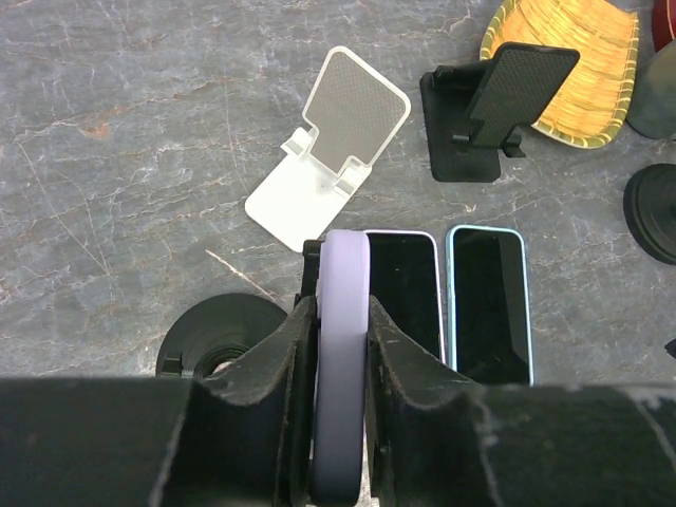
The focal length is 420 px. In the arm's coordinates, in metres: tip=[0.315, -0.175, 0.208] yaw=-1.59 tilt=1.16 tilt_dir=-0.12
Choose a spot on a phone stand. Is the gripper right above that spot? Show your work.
Phone stand: pixel (355, 111)
Where the gripper would land: (339, 306)
Error right in the picture ≈ 0.031 m
Error up in the picture ≈ 0.148 m
Picture right, in the arm's axes = (cos(yaw), sin(yaw)) = (cos(-1.59), sin(-1.59)) = (-0.019, -1.000)
Picture up, in the arm's axes = (-sin(yaw), cos(yaw)) = (1.000, -0.019)
Move = error right × picture right + error up × picture up = 0.031 × (-0.019, -1.000) + 0.148 × (1.000, -0.019) = (0.147, -0.034) m
Goal = tip + move = (0.315, -0.175) + (0.147, -0.034) = (0.462, -0.209) m
Length of the move = √(0.147² + (-0.034)²) = 0.151 m
Lined up (within 0.02 m)? 0.151 ≥ 0.02, so no
